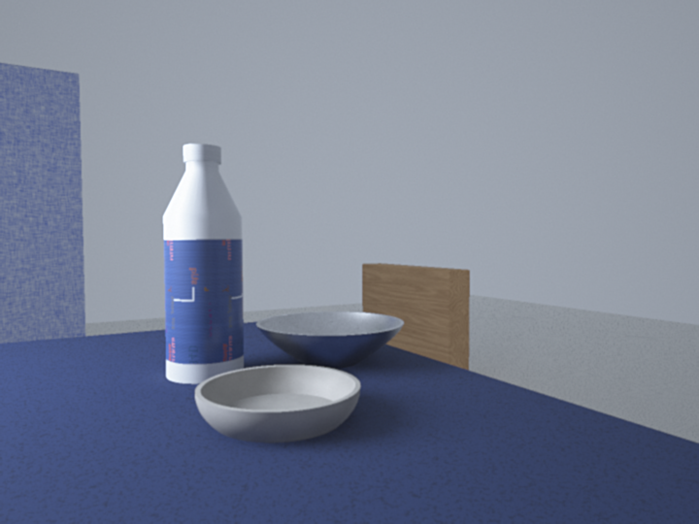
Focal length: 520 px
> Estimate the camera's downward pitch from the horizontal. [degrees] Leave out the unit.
3
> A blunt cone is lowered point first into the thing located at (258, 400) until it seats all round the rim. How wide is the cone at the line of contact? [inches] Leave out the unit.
3.8
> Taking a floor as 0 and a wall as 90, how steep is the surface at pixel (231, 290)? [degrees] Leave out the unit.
90
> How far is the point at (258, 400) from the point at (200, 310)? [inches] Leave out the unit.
3.7
